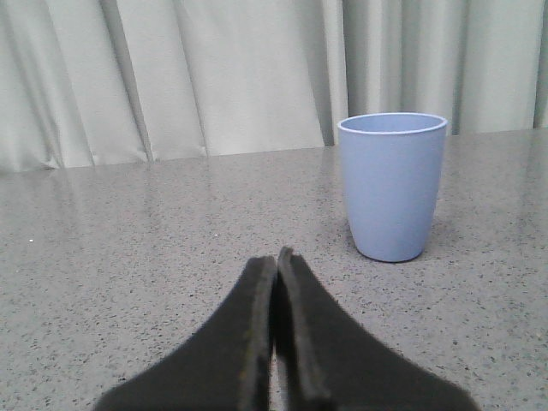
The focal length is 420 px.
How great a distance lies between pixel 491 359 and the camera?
0.735 ft

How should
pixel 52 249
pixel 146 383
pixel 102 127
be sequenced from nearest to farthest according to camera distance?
1. pixel 146 383
2. pixel 52 249
3. pixel 102 127

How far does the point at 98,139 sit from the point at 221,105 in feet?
0.661

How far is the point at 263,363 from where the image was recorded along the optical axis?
2.97 inches

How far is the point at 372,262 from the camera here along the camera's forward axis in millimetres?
328

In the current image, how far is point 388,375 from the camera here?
64mm

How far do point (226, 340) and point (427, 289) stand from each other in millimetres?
246

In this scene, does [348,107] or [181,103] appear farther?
[348,107]

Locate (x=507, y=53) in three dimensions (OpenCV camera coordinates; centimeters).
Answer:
(37.1, -21.2, 67.6)

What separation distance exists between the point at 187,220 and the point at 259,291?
35.2 centimetres

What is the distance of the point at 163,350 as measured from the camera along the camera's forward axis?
0.249m

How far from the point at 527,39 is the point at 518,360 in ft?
1.992

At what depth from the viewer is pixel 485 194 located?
44.4cm

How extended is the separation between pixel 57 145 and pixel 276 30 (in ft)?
1.297

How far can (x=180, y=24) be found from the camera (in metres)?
0.635

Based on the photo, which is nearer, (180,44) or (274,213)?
(274,213)

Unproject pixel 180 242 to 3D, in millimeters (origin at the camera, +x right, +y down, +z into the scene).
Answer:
(-87, 52, 389)

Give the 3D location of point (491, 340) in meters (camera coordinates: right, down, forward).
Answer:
(0.121, 0.086, 0.237)

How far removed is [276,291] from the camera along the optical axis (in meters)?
0.109

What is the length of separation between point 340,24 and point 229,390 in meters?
0.653

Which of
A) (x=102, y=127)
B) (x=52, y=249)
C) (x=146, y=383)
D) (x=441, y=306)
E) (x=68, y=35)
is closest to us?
(x=146, y=383)

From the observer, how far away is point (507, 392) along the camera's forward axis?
20.3cm

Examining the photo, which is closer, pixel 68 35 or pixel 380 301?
pixel 380 301
